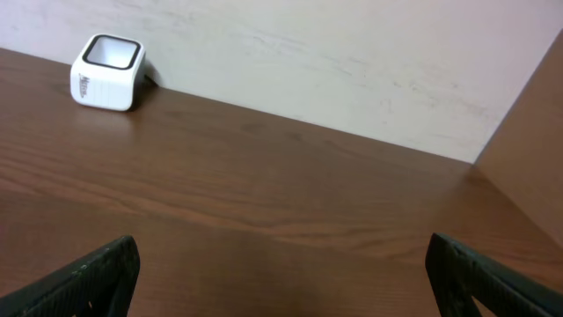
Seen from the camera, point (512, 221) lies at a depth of 20 in.
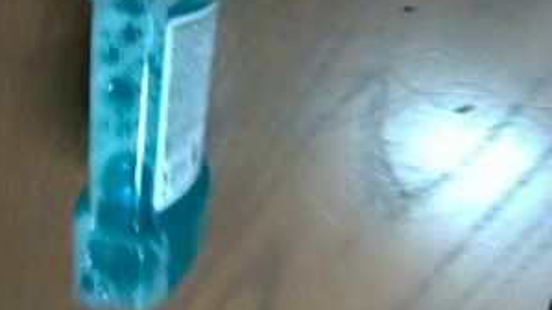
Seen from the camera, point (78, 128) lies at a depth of 9 in.
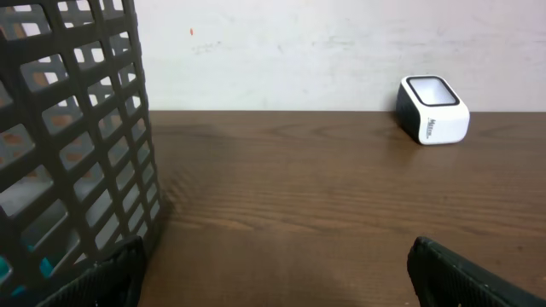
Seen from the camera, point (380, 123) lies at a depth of 22 in.
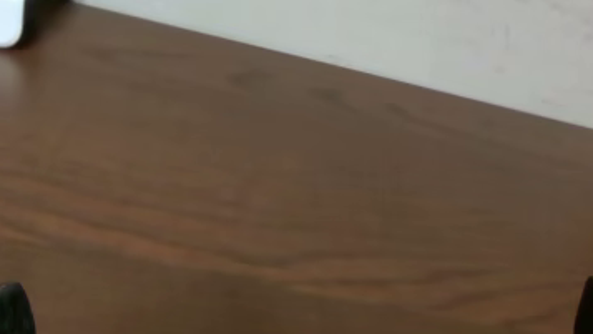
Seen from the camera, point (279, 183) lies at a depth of 16 in.
